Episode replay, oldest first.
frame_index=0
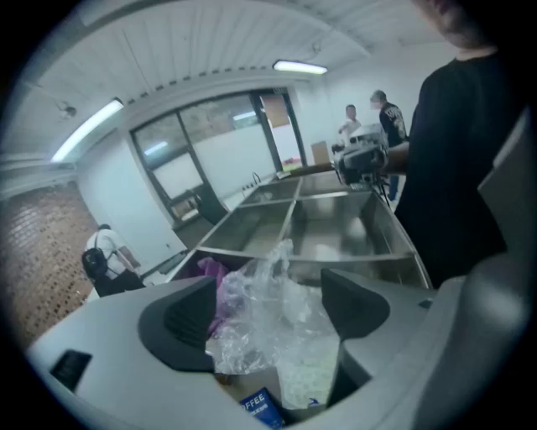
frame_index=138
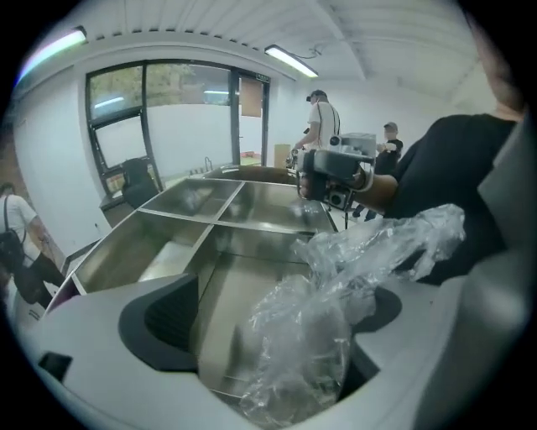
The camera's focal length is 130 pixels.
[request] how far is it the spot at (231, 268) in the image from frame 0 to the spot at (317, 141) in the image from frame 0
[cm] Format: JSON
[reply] {"result_cm": 316.0}
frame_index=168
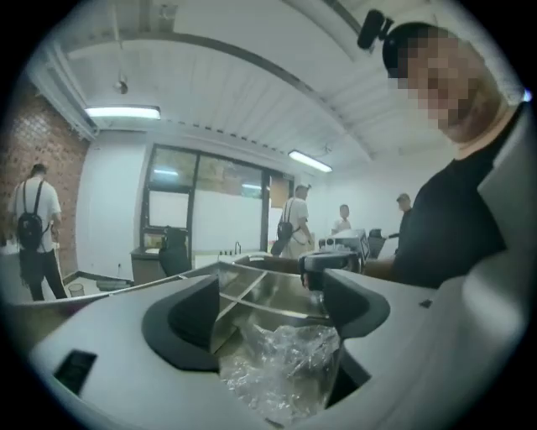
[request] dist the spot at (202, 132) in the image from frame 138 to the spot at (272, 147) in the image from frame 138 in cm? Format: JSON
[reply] {"result_cm": 146.6}
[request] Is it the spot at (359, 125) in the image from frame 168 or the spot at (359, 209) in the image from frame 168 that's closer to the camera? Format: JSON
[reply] {"result": "spot at (359, 125) in the image from frame 168"}
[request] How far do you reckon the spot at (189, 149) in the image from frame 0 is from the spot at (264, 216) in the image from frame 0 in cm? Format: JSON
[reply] {"result_cm": 232.9}
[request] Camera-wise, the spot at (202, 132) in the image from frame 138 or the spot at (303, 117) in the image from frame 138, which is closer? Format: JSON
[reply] {"result": "spot at (202, 132) in the image from frame 138"}
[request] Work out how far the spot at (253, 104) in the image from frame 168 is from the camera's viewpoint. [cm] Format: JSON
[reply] {"result_cm": 143.4}
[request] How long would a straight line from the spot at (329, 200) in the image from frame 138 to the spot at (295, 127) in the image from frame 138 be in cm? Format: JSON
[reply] {"result_cm": 314.5}
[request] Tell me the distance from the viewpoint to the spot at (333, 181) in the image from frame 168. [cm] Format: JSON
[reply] {"result_cm": 313.2}
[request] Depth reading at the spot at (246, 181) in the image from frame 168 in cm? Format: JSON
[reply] {"result_cm": 268.8}
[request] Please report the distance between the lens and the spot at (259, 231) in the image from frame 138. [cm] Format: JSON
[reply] {"result_cm": 20.6}
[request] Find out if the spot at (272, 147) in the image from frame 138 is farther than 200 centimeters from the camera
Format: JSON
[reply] {"result": true}
